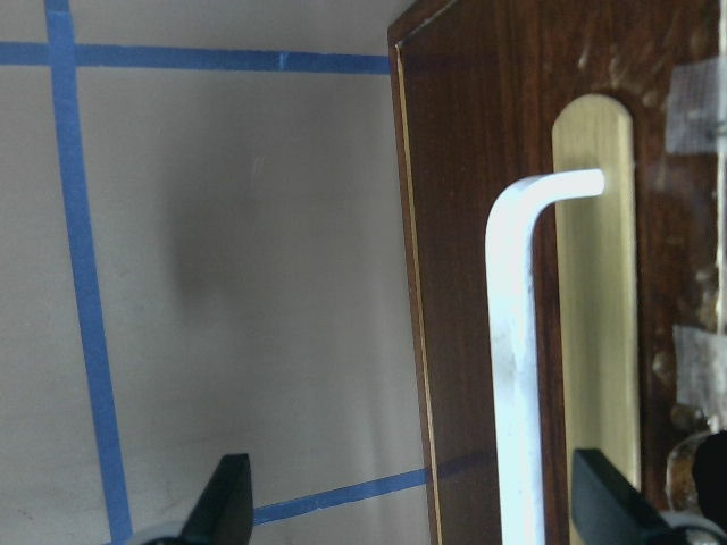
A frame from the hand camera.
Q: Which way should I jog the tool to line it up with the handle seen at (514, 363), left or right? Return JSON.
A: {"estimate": "right"}
